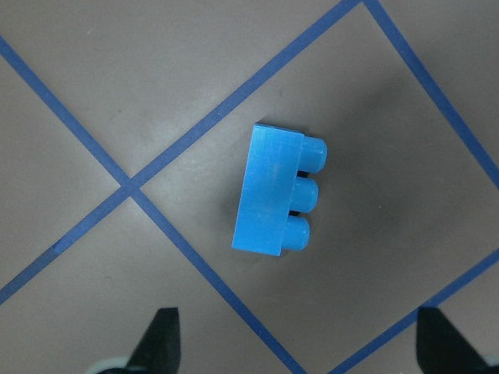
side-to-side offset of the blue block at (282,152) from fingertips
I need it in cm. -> 0.5 cm left
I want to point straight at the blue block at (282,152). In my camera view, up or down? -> up
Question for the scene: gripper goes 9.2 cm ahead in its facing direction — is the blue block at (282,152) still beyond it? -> yes
